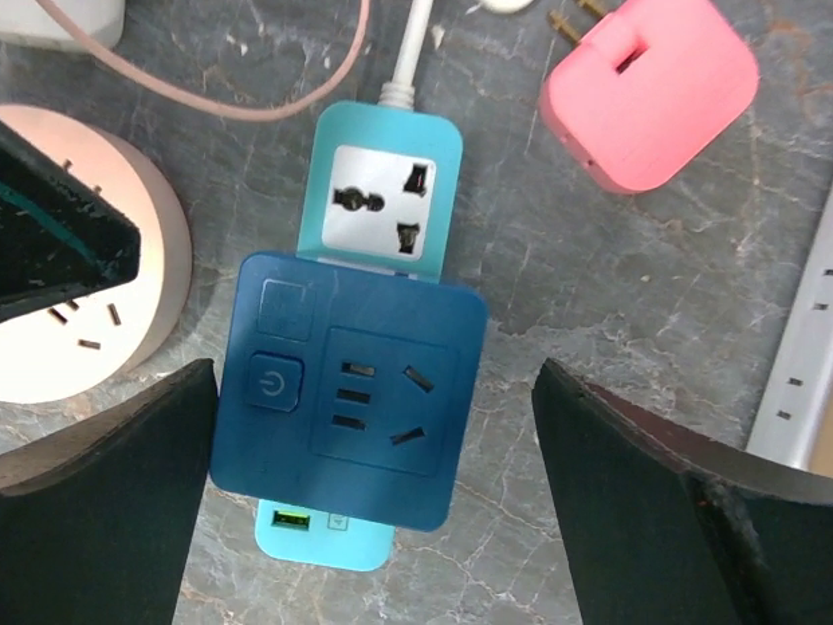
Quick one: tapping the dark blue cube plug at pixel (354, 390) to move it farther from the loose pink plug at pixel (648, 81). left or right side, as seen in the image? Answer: right
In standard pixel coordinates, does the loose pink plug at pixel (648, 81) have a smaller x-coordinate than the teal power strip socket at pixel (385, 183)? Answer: no
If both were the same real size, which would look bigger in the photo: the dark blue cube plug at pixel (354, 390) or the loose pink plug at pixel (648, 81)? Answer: the dark blue cube plug
